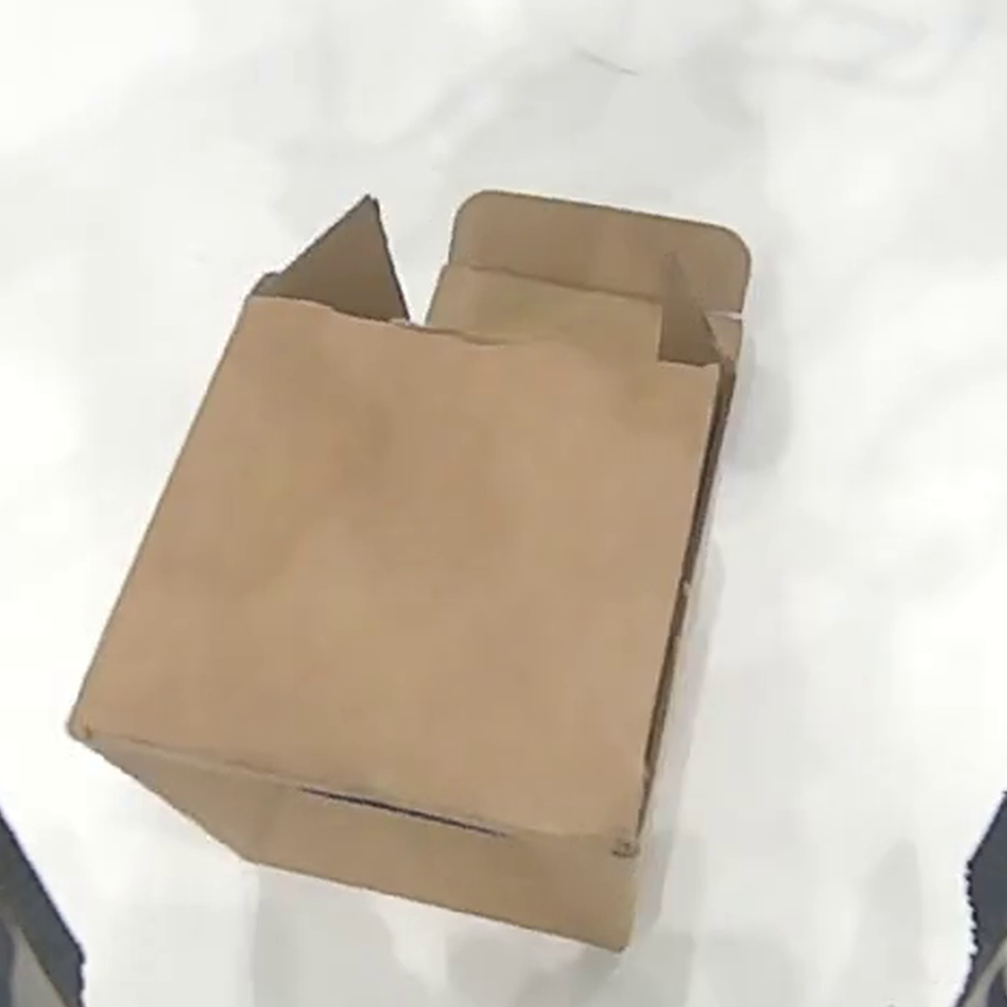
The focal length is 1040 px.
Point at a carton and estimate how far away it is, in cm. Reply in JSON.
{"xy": [425, 619], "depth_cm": 14.5}
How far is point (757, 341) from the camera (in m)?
0.258
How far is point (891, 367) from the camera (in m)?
0.252
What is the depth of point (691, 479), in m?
0.150
